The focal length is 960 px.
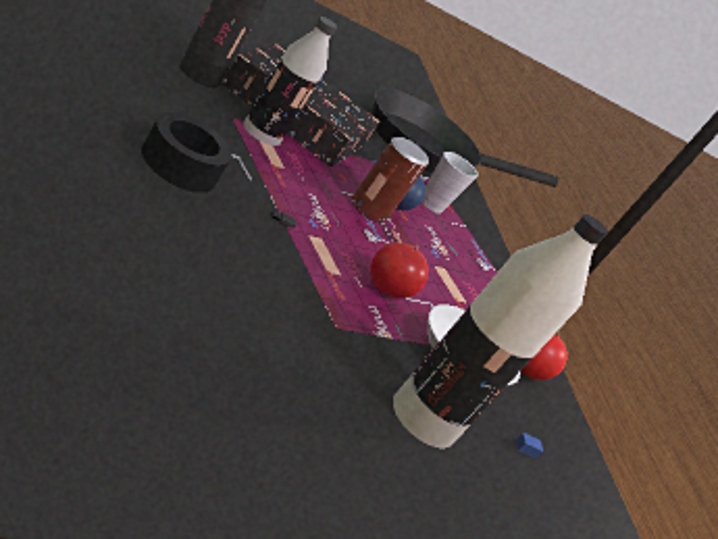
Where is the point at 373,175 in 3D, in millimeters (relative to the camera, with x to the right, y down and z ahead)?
(21, -142, 1462)

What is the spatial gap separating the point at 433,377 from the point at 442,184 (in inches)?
23.36

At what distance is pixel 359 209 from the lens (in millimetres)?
1481

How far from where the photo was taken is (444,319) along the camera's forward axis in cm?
132.5

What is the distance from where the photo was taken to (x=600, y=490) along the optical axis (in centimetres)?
125.7

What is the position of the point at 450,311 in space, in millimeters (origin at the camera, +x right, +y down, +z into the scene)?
(124, 56, 1329)

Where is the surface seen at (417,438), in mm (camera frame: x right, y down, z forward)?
(66, 193, 1115)

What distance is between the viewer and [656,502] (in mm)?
2800

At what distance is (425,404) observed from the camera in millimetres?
1099

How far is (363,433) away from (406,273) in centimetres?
29.2

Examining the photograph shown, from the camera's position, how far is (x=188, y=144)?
1.311m

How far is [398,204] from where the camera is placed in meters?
1.543

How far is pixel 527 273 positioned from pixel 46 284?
0.496 metres

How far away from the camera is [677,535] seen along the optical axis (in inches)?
107.21

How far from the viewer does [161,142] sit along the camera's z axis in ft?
4.012
